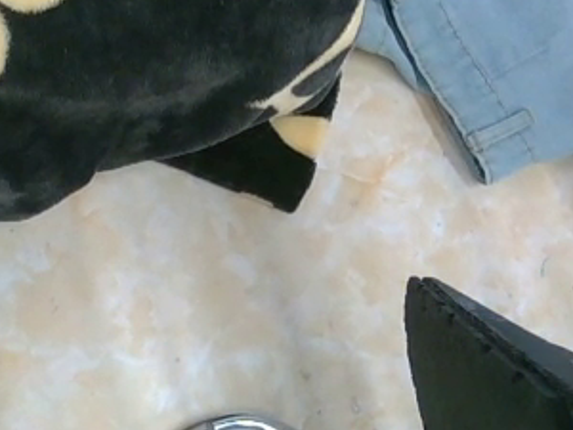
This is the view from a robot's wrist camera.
the spot at pixel (453, 79) range from camera - 555 millimetres
the spot at pixel (274, 6) or the spot at pixel (247, 310) nearer camera - the spot at pixel (274, 6)
the spot at pixel (302, 180) observed depth - 499 millimetres
range to the spot at pixel (193, 239) - 469 millimetres
camera range to the spot at pixel (100, 195) - 452 millimetres
